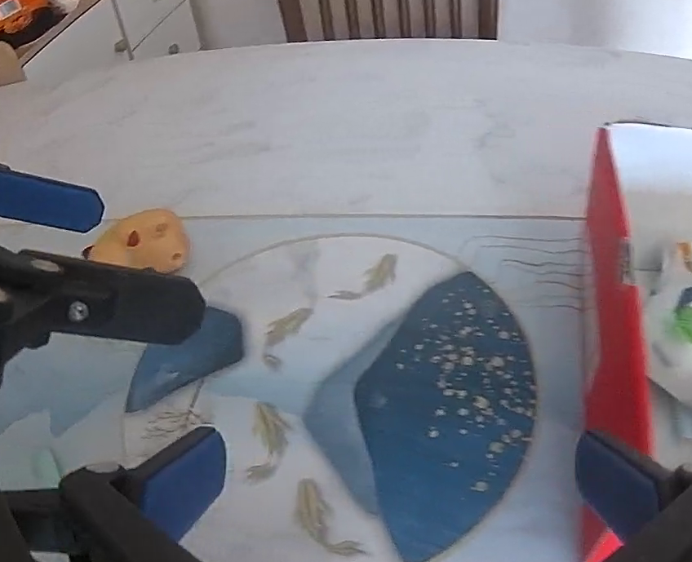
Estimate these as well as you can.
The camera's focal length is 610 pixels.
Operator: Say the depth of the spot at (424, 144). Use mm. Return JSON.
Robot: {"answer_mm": 492}
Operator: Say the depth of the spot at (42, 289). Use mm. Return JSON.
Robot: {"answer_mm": 128}
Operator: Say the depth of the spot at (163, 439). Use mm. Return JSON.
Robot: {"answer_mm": 333}
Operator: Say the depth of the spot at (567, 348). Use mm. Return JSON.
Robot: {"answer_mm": 335}
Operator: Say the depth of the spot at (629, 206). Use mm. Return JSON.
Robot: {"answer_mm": 329}
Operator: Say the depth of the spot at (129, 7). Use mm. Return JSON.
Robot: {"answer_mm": 1027}
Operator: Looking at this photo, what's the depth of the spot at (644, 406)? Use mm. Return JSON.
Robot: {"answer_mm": 184}
